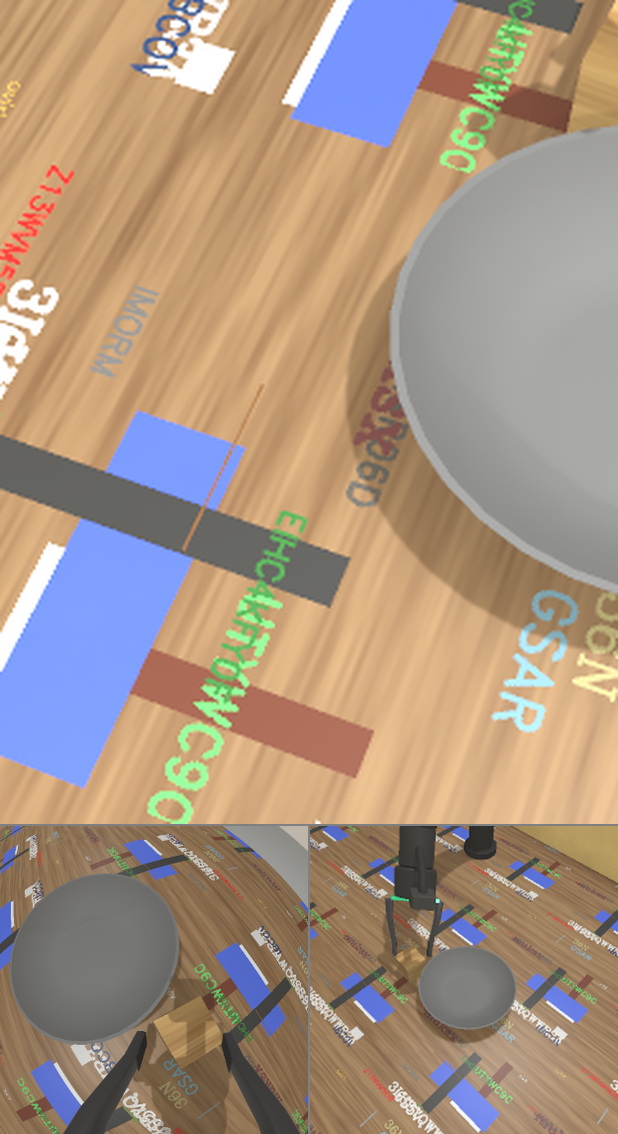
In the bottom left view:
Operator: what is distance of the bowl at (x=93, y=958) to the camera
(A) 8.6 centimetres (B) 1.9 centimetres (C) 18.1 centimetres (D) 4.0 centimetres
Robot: C
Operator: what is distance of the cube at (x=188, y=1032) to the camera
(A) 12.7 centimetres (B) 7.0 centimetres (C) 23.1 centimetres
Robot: A
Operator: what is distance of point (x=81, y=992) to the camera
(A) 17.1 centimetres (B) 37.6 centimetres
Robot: A
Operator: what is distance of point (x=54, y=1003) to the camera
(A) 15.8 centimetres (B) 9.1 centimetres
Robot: A
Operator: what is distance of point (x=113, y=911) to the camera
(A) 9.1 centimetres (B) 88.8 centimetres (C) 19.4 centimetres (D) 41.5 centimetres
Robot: C
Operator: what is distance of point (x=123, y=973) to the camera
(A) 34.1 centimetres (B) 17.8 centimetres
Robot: B
